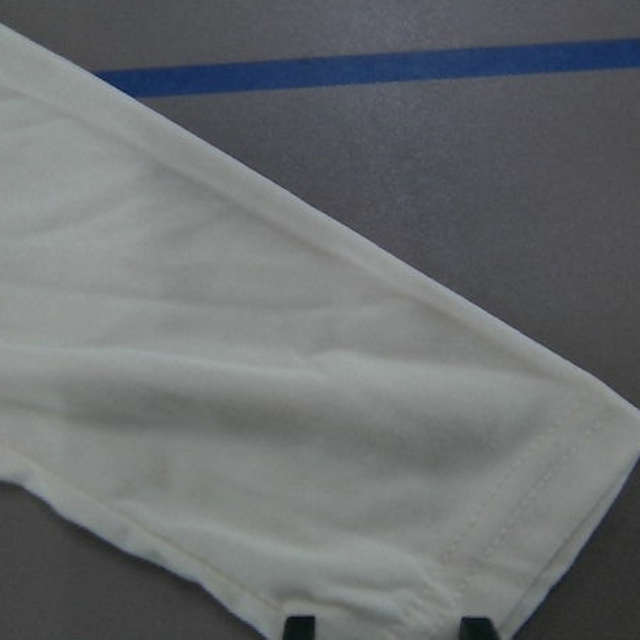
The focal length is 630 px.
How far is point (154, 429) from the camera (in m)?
0.172
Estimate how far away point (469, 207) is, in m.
0.183
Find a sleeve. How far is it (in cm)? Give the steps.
Pixel: (146, 339)
Opposite edges: (87, 527), (286, 193)
Size in the image = √((286 - 87)² + (527 - 193)²) = 389 px
True size ≈ 10.8 cm
Depth = focal length × true size / size in the image = 630 × 10.8 / 389 = 17.5 cm
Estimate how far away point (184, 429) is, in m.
0.172
